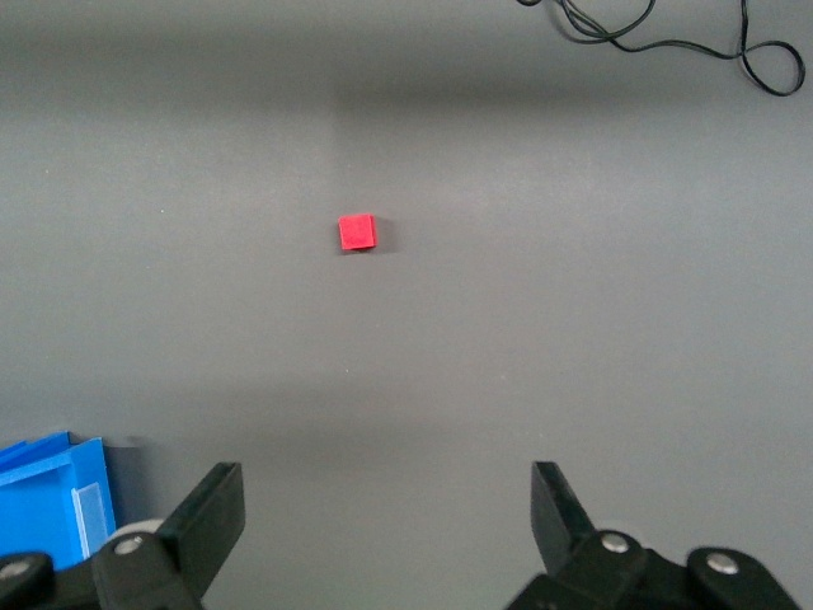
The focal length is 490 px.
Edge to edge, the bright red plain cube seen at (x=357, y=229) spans 4.4 centimetres.
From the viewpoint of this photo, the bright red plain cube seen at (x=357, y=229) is 56.7 centimetres away.
